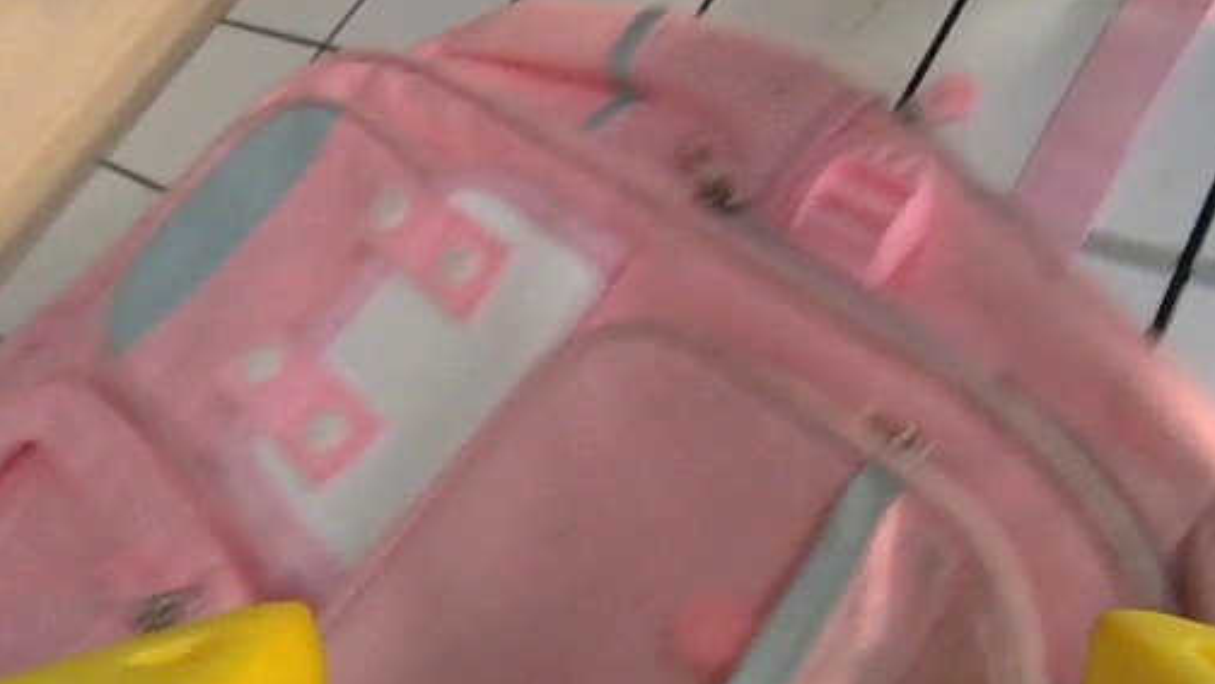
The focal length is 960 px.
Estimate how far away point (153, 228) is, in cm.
32.9
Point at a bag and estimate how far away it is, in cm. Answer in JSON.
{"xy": [701, 462], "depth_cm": 20.6}
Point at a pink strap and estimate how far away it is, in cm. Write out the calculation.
Location: (1083, 148)
Edges: (1078, 75), (1147, 115)
Size in the image = sqrt((1147 - 1078)**2 + (115 - 75)**2) = 80 px
Real size ~ 2.5 cm
Depth = focal length * real size / size in the image = 960 * 2.5 / 80 = 30.0 cm
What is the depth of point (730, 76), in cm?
29.7
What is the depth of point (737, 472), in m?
0.202
